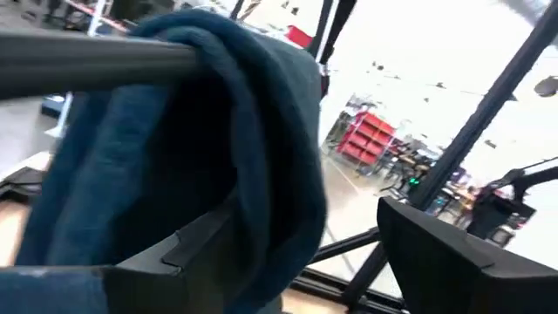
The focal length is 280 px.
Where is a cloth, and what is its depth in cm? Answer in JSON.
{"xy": [177, 143], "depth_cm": 10.2}
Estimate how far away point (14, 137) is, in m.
2.001
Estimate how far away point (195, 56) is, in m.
0.080
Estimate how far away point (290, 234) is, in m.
0.100
